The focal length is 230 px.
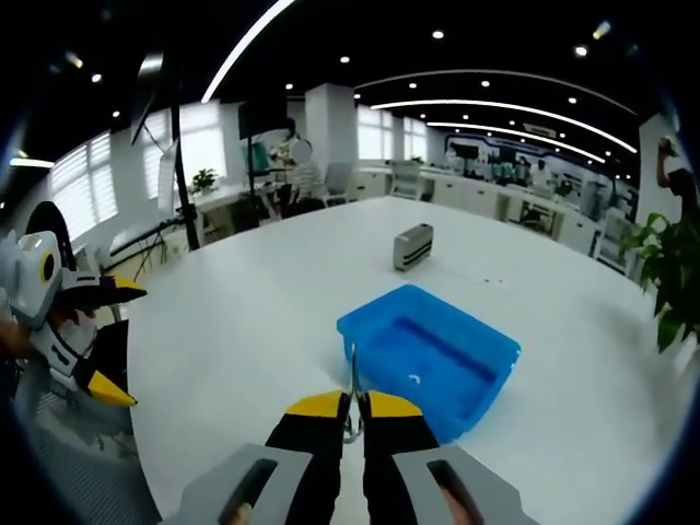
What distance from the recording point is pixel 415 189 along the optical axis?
105.63 inches

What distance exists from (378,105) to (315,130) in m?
2.157

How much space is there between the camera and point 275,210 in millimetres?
2154

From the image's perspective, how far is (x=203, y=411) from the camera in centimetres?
17.8

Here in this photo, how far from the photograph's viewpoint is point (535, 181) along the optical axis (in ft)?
11.106

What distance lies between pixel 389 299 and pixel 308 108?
4.453m

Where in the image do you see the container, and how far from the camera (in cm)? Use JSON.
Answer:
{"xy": [438, 328], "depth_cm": 26.9}

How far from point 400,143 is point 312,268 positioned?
20.374 ft

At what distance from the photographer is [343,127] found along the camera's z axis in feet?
11.532

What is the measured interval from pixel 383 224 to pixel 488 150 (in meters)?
5.409

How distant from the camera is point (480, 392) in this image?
0.199 meters

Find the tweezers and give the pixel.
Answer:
[352,376]

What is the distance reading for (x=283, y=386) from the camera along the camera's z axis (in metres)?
0.221

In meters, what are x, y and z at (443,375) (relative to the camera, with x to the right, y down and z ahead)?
(0.100, 0.106, 0.225)

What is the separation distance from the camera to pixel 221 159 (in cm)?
318.2

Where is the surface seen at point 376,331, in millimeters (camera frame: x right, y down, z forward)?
(29, 66, 281)

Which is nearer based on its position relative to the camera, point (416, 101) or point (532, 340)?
point (532, 340)

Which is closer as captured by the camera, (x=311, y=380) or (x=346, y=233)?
(x=311, y=380)

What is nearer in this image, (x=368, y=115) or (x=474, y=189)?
(x=474, y=189)
